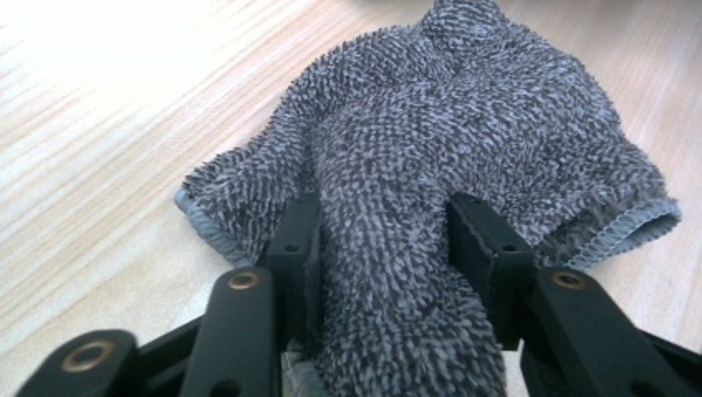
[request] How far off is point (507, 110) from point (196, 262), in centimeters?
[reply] About 10.1 centimeters, straight-line.
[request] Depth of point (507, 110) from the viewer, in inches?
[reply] Roughly 3.9 inches from the viewpoint.
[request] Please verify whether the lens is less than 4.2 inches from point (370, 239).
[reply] Yes.
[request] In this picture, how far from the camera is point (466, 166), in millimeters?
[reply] Estimated at 93 millimeters.
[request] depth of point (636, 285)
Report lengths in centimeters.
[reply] 12.5 centimeters, roughly.
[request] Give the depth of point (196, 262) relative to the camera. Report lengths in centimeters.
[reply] Point (196, 262) sits about 11.0 centimeters away.
